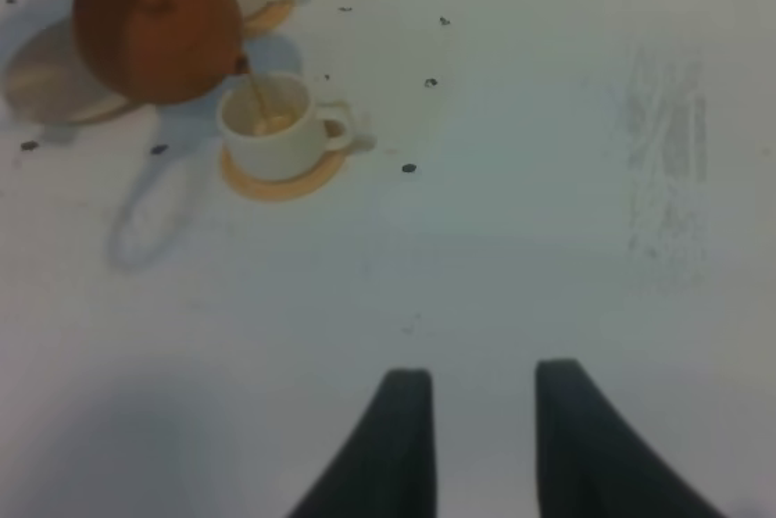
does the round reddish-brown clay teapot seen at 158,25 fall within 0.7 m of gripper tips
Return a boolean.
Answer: true
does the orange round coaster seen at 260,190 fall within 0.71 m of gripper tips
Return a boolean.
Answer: true
